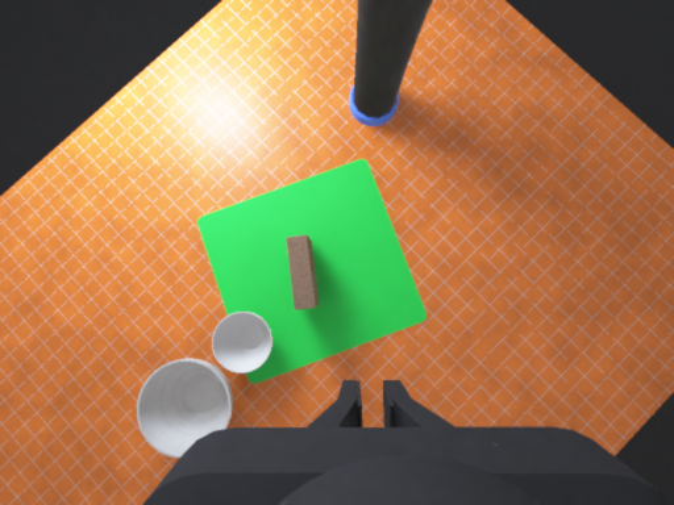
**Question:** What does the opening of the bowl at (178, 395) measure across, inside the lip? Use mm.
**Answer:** 139

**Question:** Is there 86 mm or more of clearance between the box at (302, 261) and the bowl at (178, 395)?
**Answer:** yes

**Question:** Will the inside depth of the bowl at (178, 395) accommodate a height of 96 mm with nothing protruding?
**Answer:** no

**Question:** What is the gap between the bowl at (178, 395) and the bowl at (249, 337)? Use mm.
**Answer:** 8

